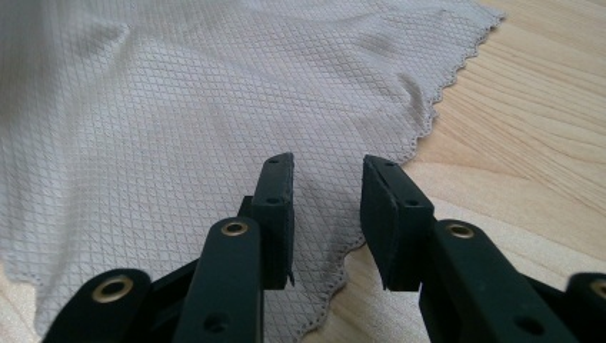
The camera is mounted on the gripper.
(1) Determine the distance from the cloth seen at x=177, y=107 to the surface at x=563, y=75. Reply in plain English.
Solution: The direct distance between the cloth seen at x=177, y=107 and the surface at x=563, y=75 works out to 7.1 in.
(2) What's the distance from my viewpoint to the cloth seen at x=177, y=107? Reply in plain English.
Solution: Measured from the camera, the cloth seen at x=177, y=107 is 4.6 in away.
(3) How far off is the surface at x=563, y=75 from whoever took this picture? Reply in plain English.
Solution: From where the picture was taken, the surface at x=563, y=75 is about 6.0 in away.
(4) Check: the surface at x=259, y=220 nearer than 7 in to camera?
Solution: Yes.
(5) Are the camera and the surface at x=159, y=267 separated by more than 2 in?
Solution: Yes.
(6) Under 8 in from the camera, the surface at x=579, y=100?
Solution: Yes.
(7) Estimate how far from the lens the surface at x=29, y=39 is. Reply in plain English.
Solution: The scene depth at the surface at x=29, y=39 is 5.4 in.
